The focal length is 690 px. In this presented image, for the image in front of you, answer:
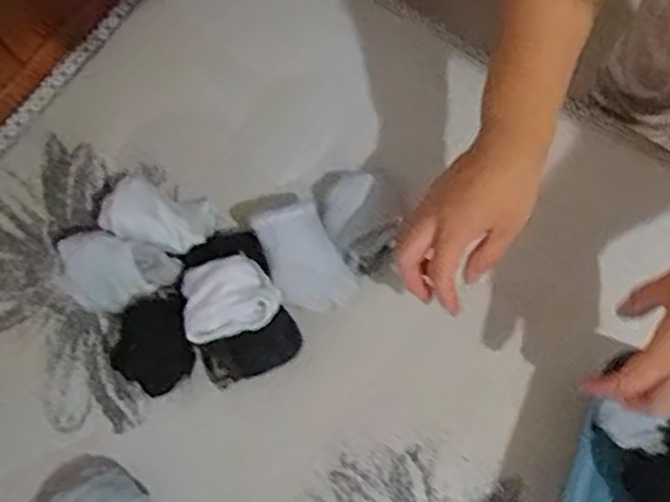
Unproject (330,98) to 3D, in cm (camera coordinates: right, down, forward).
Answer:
(0.2, -16.1, 76.5)

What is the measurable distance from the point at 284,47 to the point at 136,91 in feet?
0.506

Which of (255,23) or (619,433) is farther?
(255,23)

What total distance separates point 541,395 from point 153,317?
340mm

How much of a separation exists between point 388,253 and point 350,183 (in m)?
0.072

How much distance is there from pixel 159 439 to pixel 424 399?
226mm

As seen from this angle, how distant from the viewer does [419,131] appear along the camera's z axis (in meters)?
0.665

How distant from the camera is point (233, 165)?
0.741m

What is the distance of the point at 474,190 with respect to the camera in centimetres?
47.6

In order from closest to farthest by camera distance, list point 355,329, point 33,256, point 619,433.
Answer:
point 619,433 < point 355,329 < point 33,256

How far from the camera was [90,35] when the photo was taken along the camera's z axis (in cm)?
78.7

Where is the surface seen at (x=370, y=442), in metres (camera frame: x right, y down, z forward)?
(0.033, 0.167, 0.592)

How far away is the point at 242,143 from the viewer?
0.751 meters

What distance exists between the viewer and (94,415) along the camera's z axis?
0.658 m

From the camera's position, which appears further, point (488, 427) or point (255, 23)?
point (255, 23)

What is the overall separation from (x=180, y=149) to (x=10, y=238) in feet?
0.570

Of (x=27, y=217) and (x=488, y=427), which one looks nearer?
(x=488, y=427)

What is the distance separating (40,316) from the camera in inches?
27.31

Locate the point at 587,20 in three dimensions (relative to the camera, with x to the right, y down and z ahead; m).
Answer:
(0.164, -0.149, 0.431)

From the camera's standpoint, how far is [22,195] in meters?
0.729

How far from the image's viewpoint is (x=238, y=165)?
2.428ft

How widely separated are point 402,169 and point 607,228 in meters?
0.198

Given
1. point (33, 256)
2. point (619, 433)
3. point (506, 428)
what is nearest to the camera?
point (619, 433)
